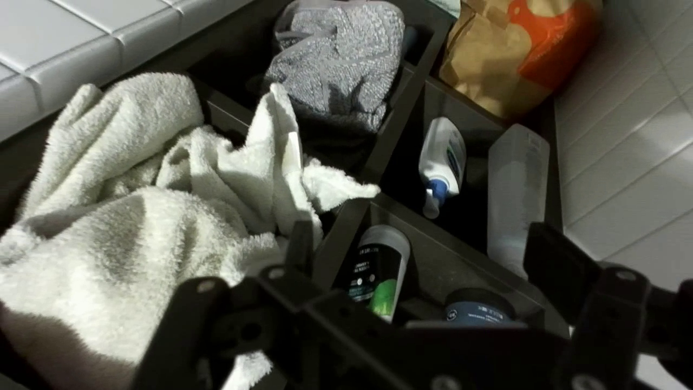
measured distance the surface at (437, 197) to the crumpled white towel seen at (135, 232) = 13.7 inches
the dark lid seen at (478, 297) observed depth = 14.5 inches
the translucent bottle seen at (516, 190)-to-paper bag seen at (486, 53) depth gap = 5.1 inches
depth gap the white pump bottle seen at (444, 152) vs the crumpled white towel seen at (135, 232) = 11.0 inches
